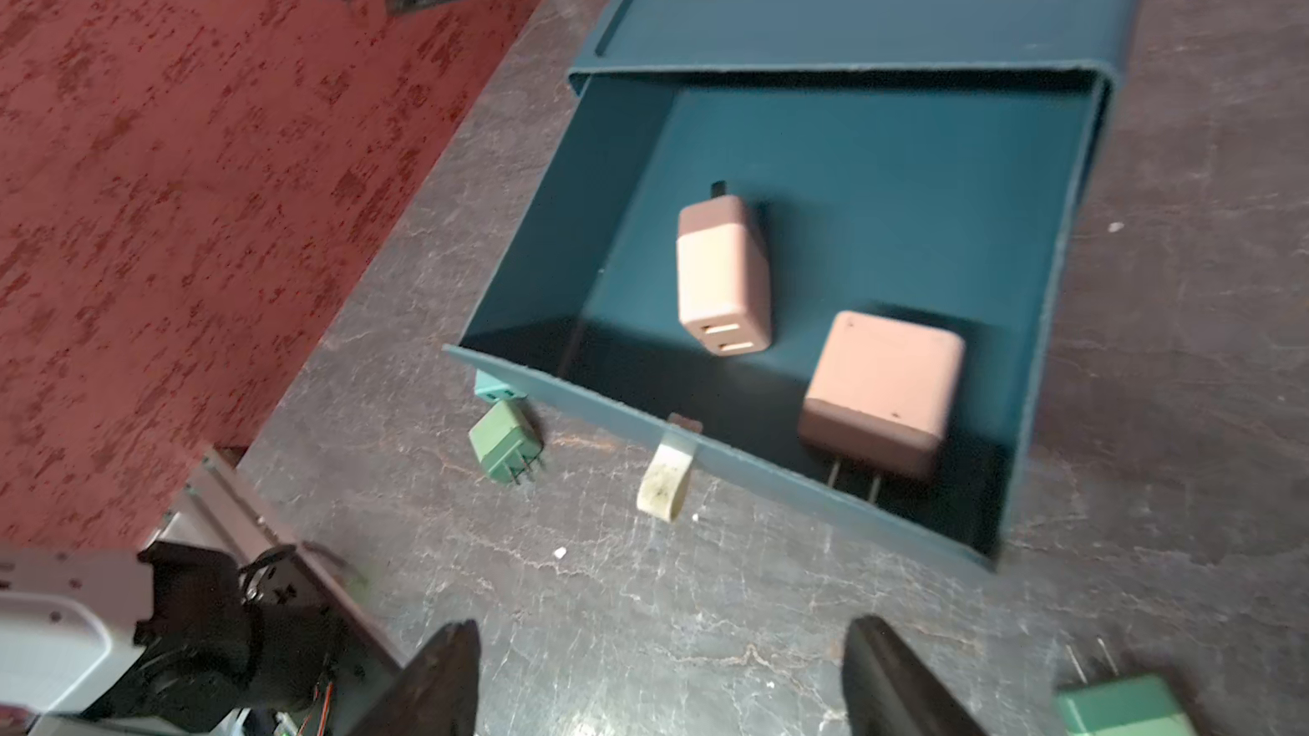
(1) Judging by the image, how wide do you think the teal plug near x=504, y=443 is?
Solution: around 0.046 m
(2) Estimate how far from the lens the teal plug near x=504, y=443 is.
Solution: around 0.421 m
